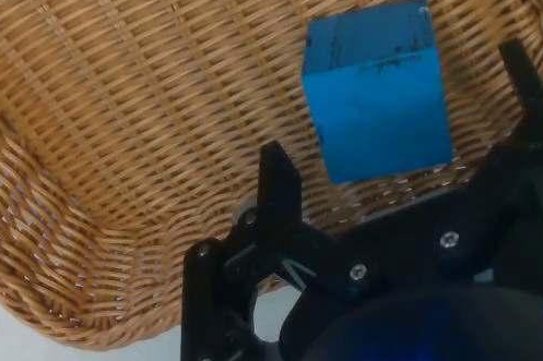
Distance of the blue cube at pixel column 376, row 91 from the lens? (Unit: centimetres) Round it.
24 centimetres
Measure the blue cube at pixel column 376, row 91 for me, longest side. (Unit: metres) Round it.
0.07 metres
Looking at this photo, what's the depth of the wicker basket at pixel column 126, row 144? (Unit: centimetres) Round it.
32 centimetres
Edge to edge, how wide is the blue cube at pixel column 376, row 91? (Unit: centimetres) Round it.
5 centimetres
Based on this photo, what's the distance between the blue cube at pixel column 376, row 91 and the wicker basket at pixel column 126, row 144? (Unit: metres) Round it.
0.14 metres
